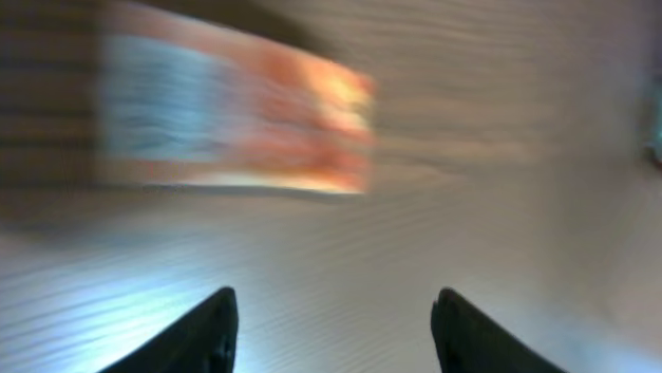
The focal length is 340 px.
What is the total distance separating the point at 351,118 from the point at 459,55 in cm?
9.0

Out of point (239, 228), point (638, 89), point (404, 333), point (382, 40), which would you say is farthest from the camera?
point (638, 89)

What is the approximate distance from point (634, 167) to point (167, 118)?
0.47m

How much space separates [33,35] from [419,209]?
0.607 feet

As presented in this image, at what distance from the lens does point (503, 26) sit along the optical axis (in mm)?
225

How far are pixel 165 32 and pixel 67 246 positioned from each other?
0.08 meters

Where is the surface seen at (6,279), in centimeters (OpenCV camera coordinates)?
(-10.3, 3.0, 10.9)

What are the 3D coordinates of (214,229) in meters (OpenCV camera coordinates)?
(-0.048, 0.018, 0.142)

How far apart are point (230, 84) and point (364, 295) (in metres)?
0.13

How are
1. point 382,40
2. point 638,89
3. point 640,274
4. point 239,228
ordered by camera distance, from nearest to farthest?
point 239,228
point 382,40
point 638,89
point 640,274

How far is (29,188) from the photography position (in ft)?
0.36

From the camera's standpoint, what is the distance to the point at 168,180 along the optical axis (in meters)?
0.13

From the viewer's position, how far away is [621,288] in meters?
0.40

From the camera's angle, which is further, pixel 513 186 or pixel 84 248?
pixel 513 186

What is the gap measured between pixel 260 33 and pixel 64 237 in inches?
4.10

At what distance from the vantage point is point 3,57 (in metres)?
0.10

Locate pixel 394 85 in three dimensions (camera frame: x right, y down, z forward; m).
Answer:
(0.034, -0.054, 0.182)

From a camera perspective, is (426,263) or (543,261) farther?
(543,261)

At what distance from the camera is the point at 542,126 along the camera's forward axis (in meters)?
0.26

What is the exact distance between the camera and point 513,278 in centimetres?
26.9

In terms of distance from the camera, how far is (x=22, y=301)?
0.11 m

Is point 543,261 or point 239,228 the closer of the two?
point 239,228

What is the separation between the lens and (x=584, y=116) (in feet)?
0.98
